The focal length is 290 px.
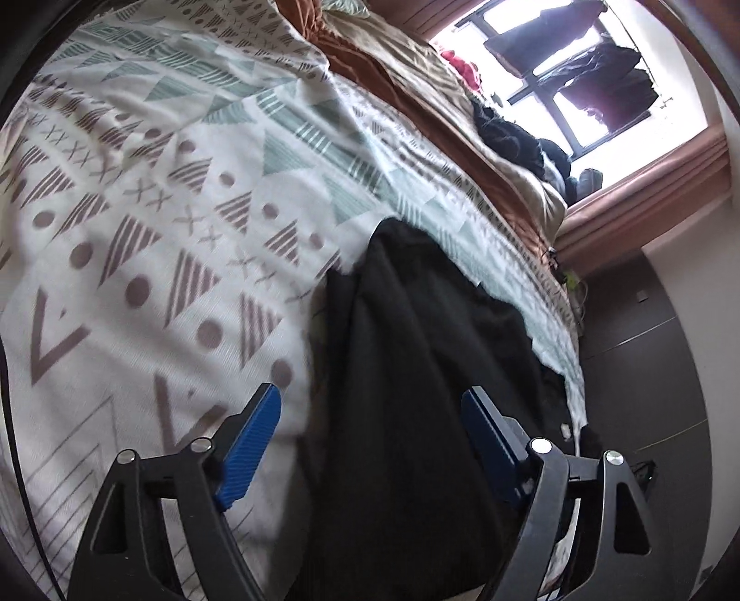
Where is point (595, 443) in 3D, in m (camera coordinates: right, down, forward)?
(0.586, 0.336, 0.494)

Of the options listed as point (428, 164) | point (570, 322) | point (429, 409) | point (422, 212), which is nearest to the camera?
point (429, 409)

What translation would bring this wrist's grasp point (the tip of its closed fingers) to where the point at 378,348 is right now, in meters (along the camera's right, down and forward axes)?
(0.007, -0.013, 0.041)

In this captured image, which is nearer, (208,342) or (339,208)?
(208,342)

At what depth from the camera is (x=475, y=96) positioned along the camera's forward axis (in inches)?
39.76

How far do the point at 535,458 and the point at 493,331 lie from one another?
9.71 inches

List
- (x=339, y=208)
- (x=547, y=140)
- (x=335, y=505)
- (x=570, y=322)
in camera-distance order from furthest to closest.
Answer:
(x=547, y=140) > (x=570, y=322) > (x=339, y=208) > (x=335, y=505)

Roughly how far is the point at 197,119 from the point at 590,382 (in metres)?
2.031

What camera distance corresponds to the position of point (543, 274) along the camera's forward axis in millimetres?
745

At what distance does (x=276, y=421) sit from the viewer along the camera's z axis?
0.359ft

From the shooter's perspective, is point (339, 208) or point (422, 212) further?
point (422, 212)

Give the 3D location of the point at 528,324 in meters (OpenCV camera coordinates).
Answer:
(0.328, 0.025, 0.512)

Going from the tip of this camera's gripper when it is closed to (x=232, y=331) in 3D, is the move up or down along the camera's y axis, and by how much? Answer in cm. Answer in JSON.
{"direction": "up", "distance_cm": 2.5}

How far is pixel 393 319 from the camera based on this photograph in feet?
0.603

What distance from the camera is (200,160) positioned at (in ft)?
0.517

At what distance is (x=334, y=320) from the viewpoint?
0.595 feet

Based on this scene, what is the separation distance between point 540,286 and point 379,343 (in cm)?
70.9

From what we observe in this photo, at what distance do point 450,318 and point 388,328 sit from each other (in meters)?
0.079

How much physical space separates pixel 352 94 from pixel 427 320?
46.0 cm

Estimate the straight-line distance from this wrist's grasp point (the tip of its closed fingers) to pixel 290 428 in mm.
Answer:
49

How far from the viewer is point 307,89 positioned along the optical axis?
12.23 inches

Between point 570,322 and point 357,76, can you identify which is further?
point 570,322

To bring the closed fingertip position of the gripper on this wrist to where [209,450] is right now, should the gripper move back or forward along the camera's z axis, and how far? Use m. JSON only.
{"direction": "back", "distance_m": 0.065}

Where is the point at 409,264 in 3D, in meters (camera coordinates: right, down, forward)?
(0.035, -0.040, 0.236)

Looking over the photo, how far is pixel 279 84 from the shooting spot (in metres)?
0.270

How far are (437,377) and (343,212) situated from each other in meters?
0.171

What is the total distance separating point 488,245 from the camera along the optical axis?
0.515 m
